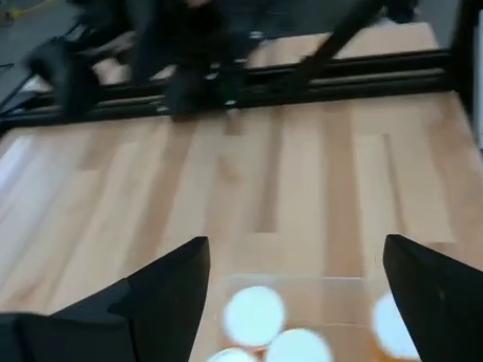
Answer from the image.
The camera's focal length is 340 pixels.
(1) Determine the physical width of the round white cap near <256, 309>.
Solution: roughly 5 cm
